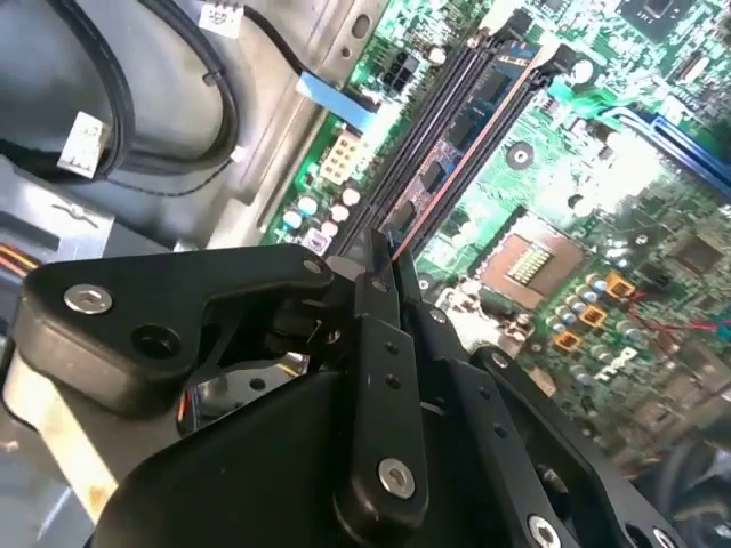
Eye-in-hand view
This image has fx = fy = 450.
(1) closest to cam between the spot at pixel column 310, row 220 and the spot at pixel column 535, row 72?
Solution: The spot at pixel column 535, row 72
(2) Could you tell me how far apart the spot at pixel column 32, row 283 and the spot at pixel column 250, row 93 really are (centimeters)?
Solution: About 15.6 centimetres
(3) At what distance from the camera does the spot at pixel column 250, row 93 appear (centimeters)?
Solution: About 19.9 centimetres
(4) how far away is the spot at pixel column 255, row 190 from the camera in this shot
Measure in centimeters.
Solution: About 21.8 centimetres
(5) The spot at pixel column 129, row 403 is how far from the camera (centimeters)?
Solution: About 6.4 centimetres
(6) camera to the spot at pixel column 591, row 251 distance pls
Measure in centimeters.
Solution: About 21.3 centimetres
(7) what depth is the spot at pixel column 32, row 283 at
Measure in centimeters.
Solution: About 6.6 centimetres
